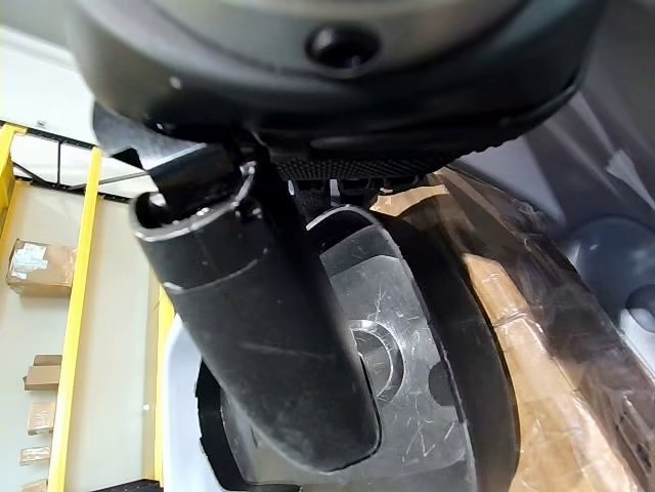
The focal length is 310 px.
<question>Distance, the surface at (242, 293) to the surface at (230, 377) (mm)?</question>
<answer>22 millimetres</answer>
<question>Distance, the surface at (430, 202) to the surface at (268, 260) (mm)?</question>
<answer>116 millimetres</answer>
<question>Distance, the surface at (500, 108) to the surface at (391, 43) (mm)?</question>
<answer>23 millimetres</answer>
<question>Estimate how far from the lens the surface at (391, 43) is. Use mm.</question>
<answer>42 millimetres</answer>
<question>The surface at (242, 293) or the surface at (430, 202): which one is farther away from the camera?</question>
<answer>The surface at (430, 202)</answer>
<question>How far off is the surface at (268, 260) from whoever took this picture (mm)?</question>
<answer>63 millimetres</answer>
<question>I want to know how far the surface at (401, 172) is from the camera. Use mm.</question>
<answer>71 millimetres</answer>
